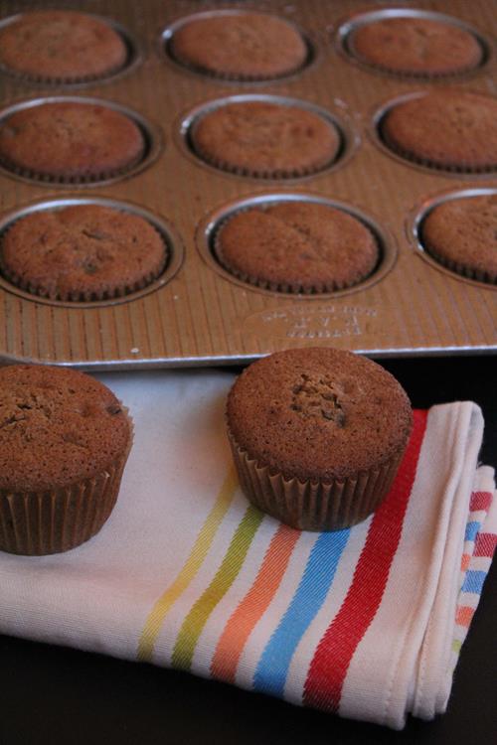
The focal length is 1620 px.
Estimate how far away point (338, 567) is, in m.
0.60
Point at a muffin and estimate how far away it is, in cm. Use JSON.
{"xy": [316, 435], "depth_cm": 60.3}
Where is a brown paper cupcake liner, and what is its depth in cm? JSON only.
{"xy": [313, 493], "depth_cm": 60.0}
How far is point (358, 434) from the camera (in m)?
0.60
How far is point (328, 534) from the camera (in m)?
0.62
